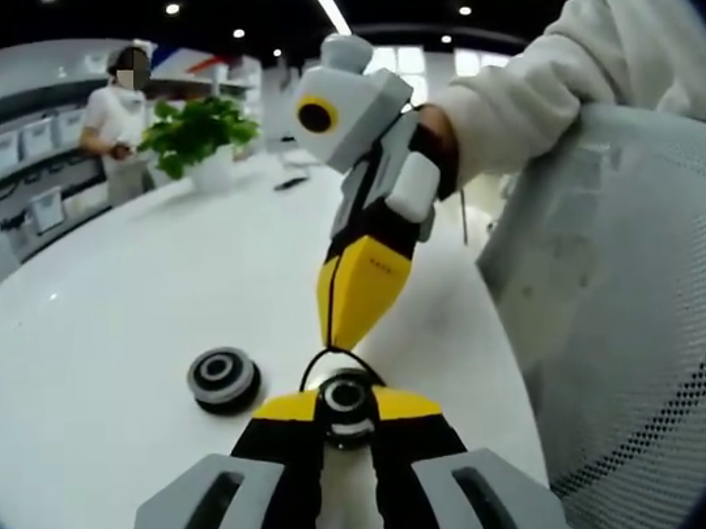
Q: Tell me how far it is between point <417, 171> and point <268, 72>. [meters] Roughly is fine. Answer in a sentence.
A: A string stretched from point <417, 171> to point <268, 72> would measure 5.55 m.
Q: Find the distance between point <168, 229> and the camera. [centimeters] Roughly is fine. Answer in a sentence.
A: Looking through the camera, point <168, 229> is about 45 cm away.
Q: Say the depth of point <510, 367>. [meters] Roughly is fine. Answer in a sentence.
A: Point <510, 367> appears at a camera distance of 0.15 m.
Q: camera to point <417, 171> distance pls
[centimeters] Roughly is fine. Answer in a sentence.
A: Along the camera's viewing axis, point <417, 171> is 12 cm out.
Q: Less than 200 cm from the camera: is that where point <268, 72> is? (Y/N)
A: N
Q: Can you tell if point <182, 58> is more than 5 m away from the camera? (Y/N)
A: N
